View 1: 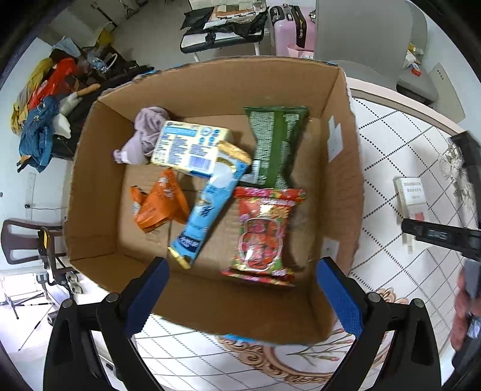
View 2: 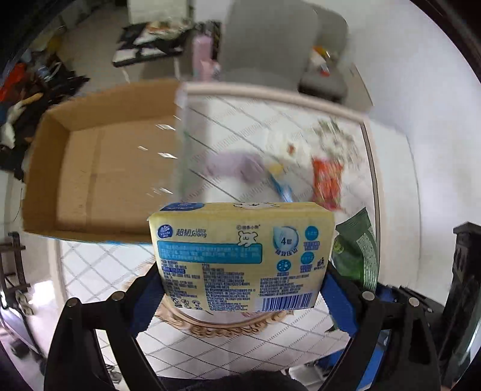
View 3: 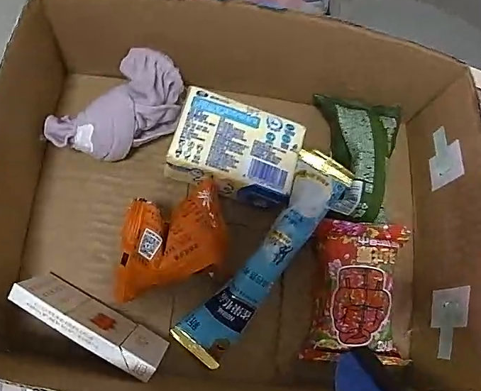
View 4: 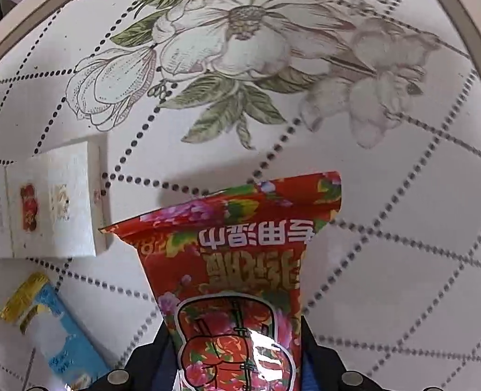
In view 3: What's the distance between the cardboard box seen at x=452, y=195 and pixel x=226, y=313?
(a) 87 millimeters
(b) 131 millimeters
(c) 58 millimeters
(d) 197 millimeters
d
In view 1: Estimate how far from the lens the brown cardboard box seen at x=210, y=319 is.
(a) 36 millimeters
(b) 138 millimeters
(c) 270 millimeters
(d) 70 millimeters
b
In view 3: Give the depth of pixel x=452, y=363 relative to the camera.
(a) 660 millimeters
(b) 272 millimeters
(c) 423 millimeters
b
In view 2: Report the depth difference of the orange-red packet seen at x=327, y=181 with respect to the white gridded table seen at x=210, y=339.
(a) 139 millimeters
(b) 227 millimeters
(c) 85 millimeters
c
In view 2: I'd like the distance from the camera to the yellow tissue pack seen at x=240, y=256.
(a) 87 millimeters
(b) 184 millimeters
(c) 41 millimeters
a
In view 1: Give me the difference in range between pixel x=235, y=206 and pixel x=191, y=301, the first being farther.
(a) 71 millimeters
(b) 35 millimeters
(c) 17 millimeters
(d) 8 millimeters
a
